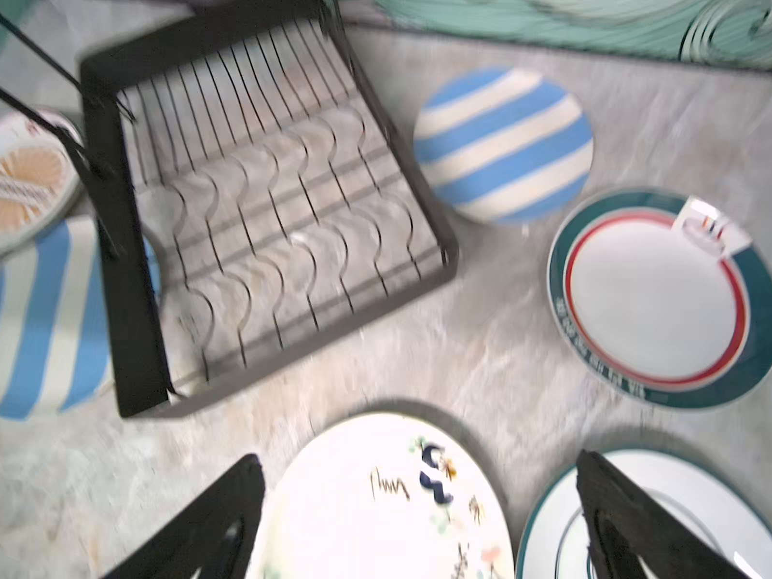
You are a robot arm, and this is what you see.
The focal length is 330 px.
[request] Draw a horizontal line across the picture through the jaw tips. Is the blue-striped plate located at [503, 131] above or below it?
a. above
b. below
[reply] a. above
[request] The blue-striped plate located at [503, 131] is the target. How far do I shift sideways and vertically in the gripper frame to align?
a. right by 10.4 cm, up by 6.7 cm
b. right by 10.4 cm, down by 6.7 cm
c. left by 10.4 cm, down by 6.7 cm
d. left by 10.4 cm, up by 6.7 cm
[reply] a. right by 10.4 cm, up by 6.7 cm
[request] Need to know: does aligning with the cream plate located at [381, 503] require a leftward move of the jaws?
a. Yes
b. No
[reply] a. Yes
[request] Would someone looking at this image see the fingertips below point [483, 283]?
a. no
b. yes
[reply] b. yes
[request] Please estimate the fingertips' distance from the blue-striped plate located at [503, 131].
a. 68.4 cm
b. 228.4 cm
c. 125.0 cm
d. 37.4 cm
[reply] d. 37.4 cm
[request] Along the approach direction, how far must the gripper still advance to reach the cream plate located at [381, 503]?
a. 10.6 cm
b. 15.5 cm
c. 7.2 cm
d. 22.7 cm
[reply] a. 10.6 cm
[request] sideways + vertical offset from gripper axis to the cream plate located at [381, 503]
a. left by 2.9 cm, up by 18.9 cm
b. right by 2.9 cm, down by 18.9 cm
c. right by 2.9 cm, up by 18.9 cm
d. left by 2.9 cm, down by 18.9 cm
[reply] d. left by 2.9 cm, down by 18.9 cm
